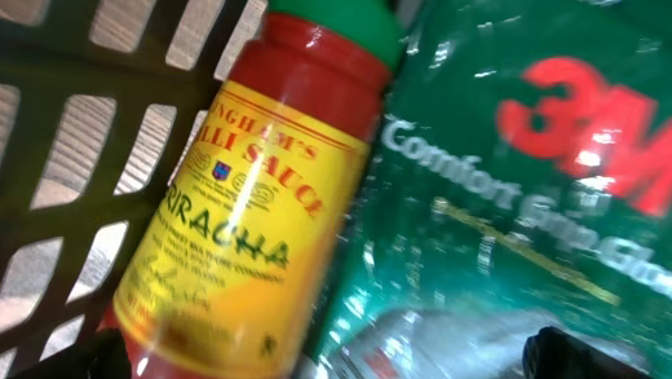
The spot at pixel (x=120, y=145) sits 3.9in from the camera.
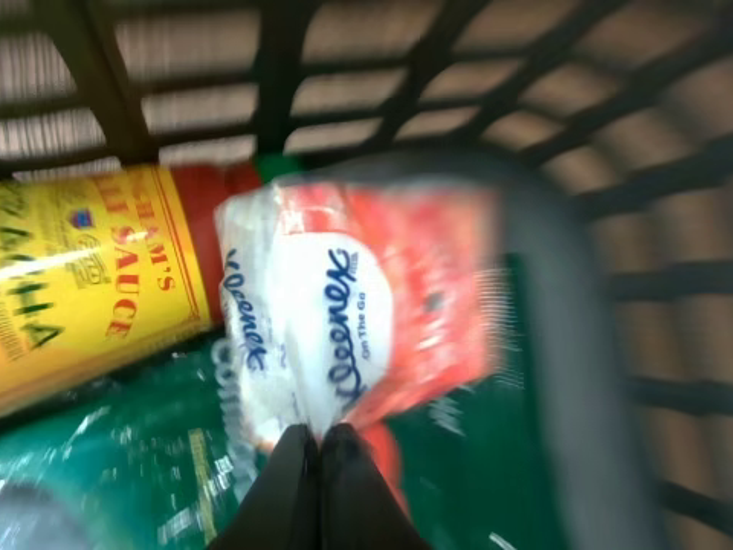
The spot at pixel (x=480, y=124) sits 6.3in from the camera.
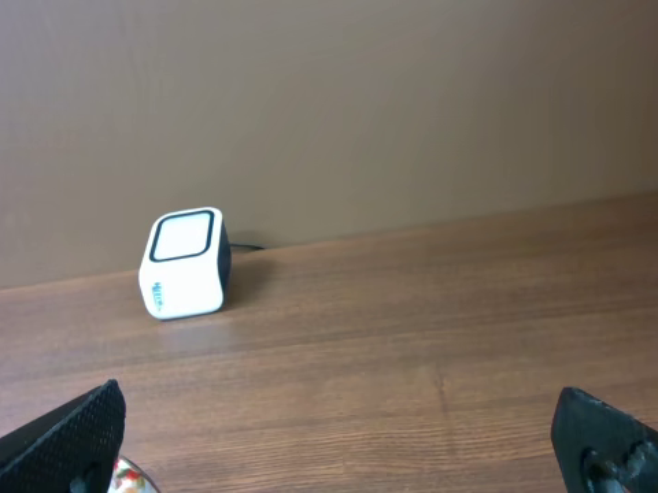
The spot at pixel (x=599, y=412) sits 3.1in from the camera.
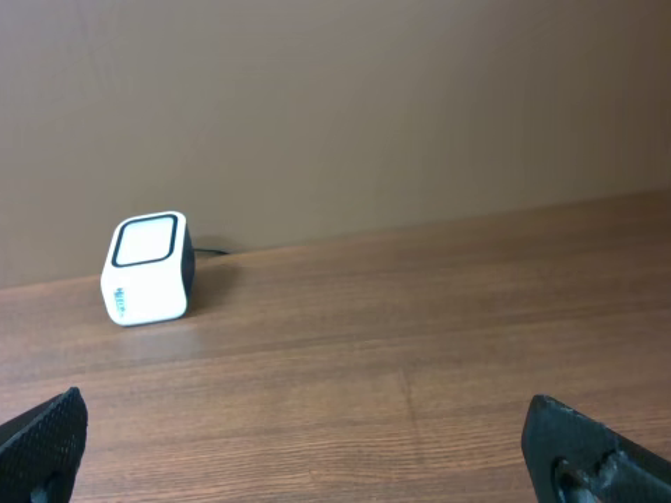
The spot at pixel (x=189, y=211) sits 23.8in from the camera.
